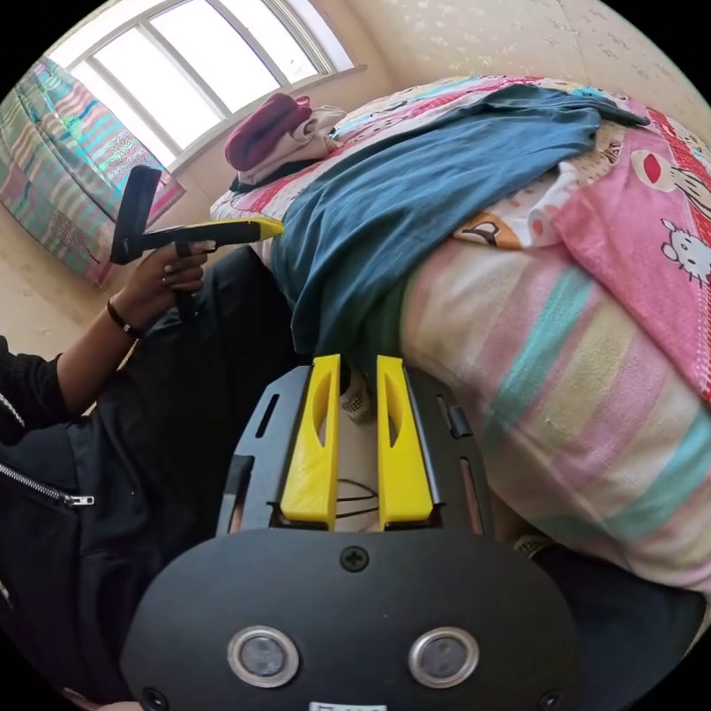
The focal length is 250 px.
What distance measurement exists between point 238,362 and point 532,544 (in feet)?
2.633

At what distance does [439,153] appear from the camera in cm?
25.0

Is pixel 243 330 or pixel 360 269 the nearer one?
pixel 360 269

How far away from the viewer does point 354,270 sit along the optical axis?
0.221m

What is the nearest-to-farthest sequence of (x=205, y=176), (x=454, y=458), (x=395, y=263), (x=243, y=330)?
(x=454, y=458), (x=395, y=263), (x=243, y=330), (x=205, y=176)

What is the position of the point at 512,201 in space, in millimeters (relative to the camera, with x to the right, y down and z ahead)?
(129, -129, 159)

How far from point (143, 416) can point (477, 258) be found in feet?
1.381

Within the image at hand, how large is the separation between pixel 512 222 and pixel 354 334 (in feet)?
0.540

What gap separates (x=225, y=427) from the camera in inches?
13.14

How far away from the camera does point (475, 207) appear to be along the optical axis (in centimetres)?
16.4

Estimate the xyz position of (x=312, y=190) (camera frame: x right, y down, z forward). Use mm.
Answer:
(-68, -266, 348)

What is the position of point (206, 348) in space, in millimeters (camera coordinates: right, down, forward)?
(-240, -13, 357)

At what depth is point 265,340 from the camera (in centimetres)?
42.5

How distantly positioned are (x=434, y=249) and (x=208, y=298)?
15.45 inches

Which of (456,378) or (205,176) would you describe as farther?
(205,176)

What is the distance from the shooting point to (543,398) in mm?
119

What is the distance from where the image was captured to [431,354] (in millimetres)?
182

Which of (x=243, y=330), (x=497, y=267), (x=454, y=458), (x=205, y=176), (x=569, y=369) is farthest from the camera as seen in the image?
(x=205, y=176)

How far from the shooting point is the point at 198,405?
0.319m

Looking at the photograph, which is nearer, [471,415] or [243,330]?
[471,415]

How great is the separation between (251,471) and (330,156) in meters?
0.702

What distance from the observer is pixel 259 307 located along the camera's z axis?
431mm

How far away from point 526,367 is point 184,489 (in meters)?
0.398
